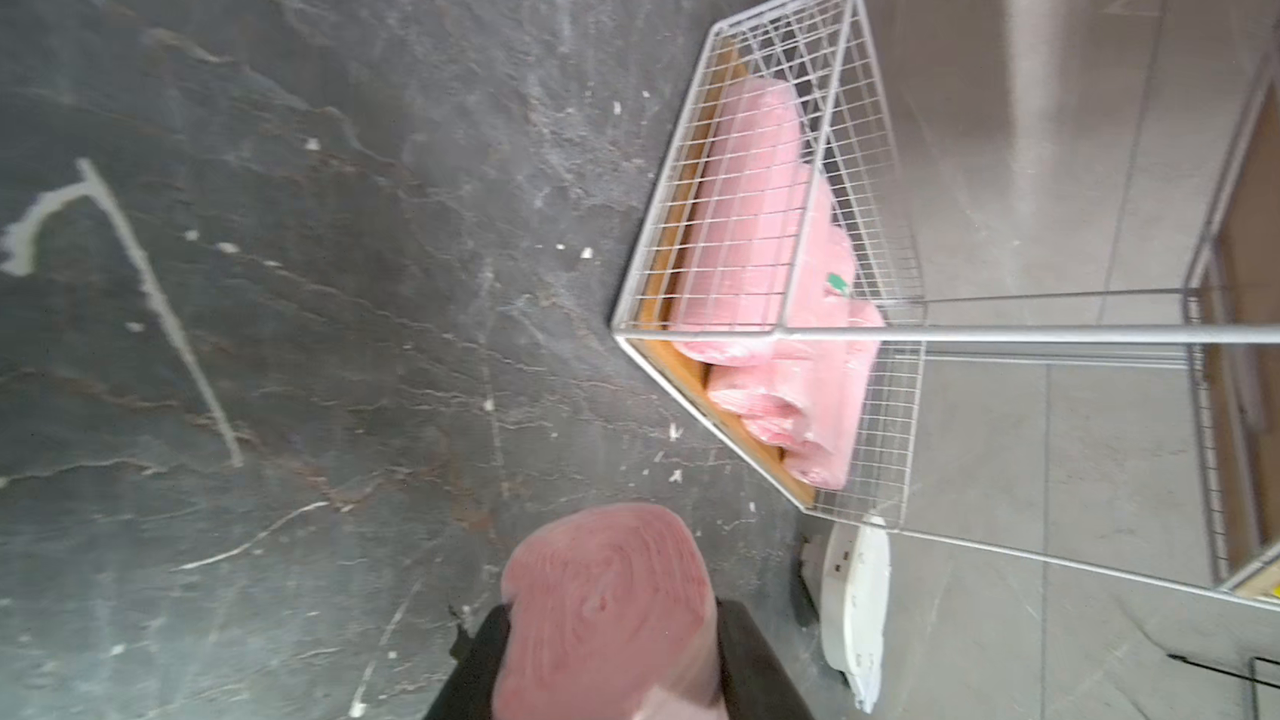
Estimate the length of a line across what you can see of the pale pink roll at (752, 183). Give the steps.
True size ≈ 12.7 cm
Endpoints: (719, 329), (777, 81)
Apparent size = √((777 − 719)² + (329 − 81)²) = 255 px
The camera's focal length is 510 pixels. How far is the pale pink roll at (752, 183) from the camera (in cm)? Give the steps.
Depth = focal length × true size ÷ apparent size = 510 × 12.7 ÷ 255 = 25.4 cm
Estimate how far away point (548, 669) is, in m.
0.077
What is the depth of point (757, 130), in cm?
25.1
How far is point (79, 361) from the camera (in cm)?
10.6
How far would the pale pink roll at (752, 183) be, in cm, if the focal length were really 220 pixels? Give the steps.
Depth = focal length × true size ÷ apparent size = 220 × 12.7 ÷ 255 = 11.0 cm
